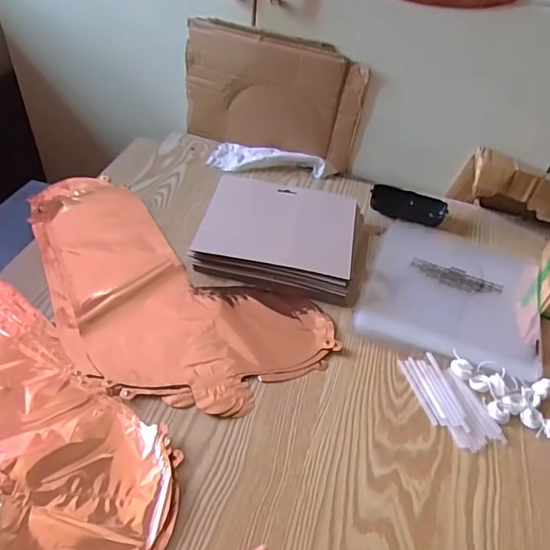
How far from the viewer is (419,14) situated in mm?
646

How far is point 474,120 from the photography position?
0.711m

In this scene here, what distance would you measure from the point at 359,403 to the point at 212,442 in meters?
0.154

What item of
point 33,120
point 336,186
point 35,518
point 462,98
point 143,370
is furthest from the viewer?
point 33,120

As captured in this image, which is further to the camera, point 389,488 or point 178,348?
point 178,348

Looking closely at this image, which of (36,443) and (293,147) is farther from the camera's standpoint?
(293,147)

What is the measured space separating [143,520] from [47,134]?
0.947 m

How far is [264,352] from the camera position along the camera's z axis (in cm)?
50.4

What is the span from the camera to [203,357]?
1.615 ft

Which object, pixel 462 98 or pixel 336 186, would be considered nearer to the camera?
pixel 462 98

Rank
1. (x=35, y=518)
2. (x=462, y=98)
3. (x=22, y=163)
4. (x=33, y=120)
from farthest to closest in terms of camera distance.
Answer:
(x=22, y=163) > (x=33, y=120) > (x=462, y=98) > (x=35, y=518)

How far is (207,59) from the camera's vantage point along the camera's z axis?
762mm

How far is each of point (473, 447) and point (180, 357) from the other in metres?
0.303

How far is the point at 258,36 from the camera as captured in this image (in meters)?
0.716

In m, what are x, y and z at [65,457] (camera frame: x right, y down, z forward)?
(-0.184, 0.160, 0.396)

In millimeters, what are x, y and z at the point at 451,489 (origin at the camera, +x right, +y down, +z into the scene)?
(158, 193, 416)

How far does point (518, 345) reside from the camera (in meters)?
0.542

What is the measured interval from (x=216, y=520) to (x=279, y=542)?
0.054m

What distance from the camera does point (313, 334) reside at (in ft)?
1.734

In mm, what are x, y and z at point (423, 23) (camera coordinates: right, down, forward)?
(195, -330, 650)

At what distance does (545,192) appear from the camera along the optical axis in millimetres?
703

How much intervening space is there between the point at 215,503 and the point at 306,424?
0.376 ft

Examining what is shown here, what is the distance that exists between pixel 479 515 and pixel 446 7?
1.969ft
